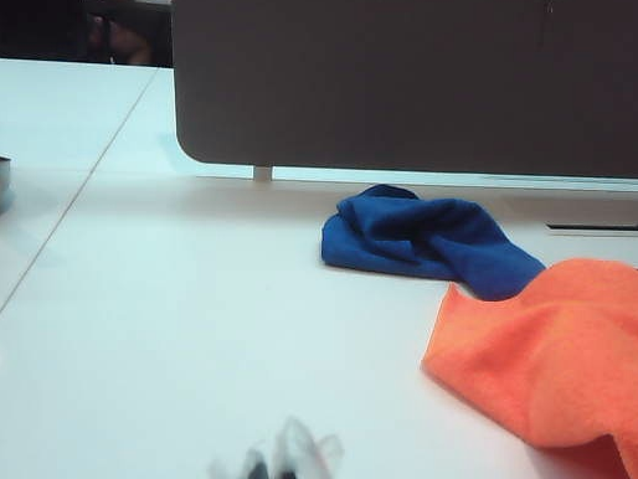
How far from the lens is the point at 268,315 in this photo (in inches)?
16.91

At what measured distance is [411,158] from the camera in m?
0.712

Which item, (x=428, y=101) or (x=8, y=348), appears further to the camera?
(x=428, y=101)

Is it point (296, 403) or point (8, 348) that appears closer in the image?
point (296, 403)

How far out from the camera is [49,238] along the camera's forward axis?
0.516 metres

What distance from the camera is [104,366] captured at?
0.362 m

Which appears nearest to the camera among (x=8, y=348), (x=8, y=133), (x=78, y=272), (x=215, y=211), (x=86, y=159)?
(x=8, y=348)

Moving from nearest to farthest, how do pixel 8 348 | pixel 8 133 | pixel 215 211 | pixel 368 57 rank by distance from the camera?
pixel 8 348 < pixel 215 211 < pixel 368 57 < pixel 8 133

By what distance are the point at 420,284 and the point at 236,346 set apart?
0.602 ft

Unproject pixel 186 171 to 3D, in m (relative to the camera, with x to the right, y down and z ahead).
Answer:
(-0.166, -0.085, 0.714)

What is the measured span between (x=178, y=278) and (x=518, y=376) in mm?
276

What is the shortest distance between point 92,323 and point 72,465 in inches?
5.20

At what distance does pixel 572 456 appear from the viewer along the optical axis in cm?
32.1

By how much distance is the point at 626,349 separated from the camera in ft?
1.011

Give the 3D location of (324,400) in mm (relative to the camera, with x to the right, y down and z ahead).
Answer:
(3, 100, 348)

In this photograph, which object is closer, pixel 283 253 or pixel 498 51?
pixel 283 253

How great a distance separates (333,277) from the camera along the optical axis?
494 mm

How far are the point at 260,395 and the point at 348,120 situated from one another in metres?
0.414

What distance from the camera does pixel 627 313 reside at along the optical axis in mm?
345

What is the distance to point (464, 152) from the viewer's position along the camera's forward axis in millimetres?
718

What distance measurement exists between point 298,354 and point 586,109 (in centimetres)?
53.7

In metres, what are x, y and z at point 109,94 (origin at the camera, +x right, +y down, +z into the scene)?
(-0.379, -0.262, 1.044)

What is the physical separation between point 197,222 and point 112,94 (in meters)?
0.586
